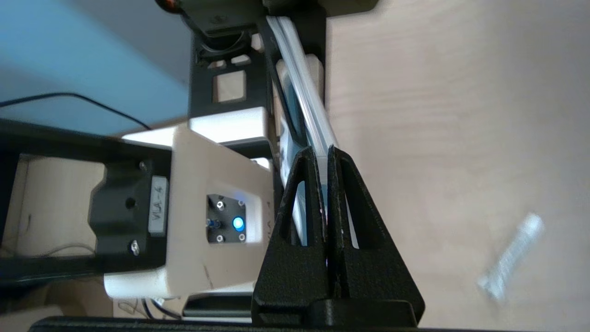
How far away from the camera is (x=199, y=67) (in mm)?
571

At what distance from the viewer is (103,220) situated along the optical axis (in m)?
0.215

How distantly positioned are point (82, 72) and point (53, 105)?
1.132 ft

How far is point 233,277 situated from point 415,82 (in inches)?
11.19

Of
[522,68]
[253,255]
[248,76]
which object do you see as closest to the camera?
[522,68]

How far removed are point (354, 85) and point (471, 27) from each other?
0.440ft

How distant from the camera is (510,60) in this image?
0.937 feet

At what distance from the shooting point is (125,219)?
8.38 inches

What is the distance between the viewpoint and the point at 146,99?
1292mm

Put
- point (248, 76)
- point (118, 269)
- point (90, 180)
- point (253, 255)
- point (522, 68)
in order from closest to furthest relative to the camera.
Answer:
point (118, 269) < point (522, 68) < point (253, 255) < point (248, 76) < point (90, 180)

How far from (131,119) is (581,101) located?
1605mm

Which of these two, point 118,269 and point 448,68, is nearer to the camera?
point 118,269

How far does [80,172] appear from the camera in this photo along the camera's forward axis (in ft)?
5.831

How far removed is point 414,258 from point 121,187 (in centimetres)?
25.0

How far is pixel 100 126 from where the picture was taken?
4.905 feet

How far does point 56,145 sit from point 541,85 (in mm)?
401

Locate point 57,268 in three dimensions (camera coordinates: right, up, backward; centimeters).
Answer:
(-14.7, -6.4, -18.1)

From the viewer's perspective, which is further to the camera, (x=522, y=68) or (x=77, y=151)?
(x=522, y=68)

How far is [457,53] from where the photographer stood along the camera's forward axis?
0.305 m

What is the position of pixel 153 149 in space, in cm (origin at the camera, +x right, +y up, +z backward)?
(-11.0, 1.3, -22.9)

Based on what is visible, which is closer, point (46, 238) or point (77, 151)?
point (77, 151)

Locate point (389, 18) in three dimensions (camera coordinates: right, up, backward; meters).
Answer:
(0.111, 0.173, -0.345)

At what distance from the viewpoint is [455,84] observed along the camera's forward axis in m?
0.296
